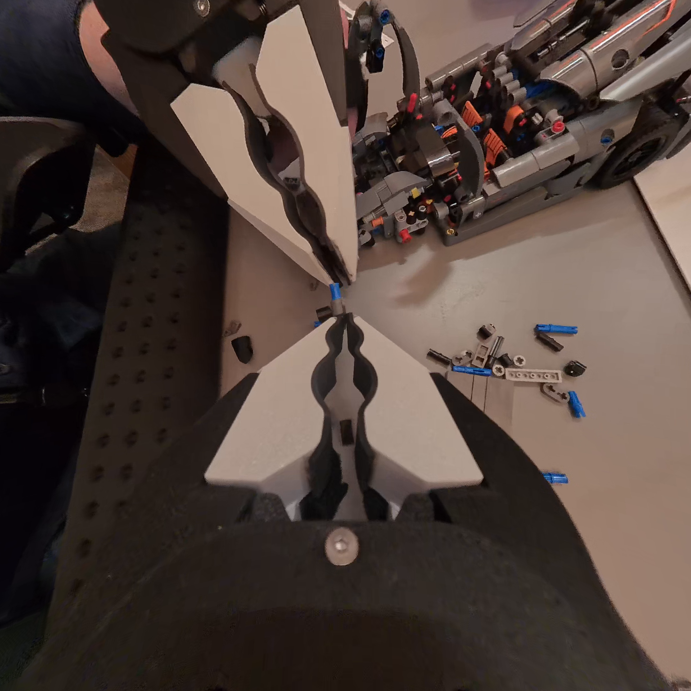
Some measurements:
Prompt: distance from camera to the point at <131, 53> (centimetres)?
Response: About 11.6 cm

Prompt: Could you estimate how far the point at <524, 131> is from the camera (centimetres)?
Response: About 19.1 cm

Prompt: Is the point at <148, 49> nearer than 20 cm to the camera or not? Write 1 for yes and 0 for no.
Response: 1

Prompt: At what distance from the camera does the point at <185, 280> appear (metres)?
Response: About 0.232 m

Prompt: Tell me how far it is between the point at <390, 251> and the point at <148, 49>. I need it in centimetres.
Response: About 17.0 cm

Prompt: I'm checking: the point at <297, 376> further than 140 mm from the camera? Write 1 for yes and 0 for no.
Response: 0

